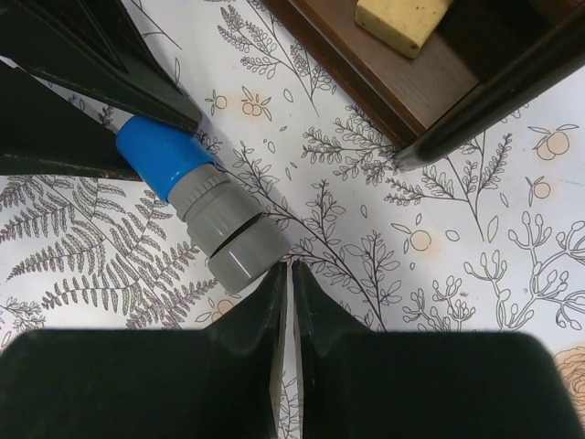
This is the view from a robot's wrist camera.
In the real scene, the point at 17,118 and the point at 51,281 are separated by 8.7 centimeters, point to point.
Seen from the camera, the point at 88,399 lies at a depth of 3.0 centimeters.
The point at 370,279 is at a depth of 16.1 centimeters.
The point at 351,134 lies at roughly 15.8 centimeters from the camera.
Checking the point at 17,118 against the point at 51,281, the one with less depth is the point at 17,118.
Between the point at 132,236 and the point at 563,123, the distance is 19.7 centimeters.
Along the camera's viewing axis, the point at 563,123 is 14.9 centimeters out.
